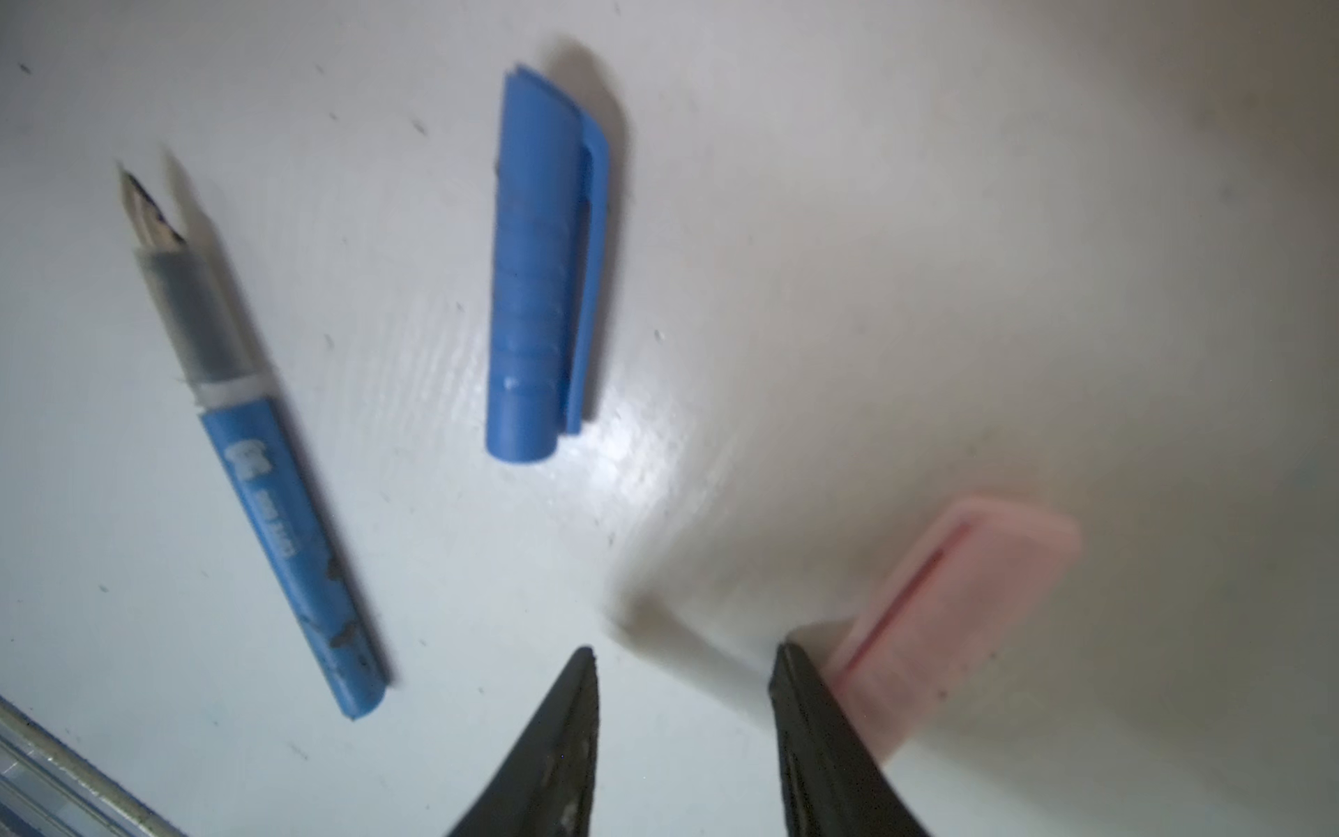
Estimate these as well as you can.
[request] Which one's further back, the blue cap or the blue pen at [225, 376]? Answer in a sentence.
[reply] Measured from the camera, the farther of the blue cap and the blue pen at [225, 376] is the blue pen.
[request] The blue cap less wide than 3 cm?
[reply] Yes
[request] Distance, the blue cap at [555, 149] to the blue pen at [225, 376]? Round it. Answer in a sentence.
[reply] The blue cap at [555, 149] and the blue pen at [225, 376] sit about 9 cm from each other.
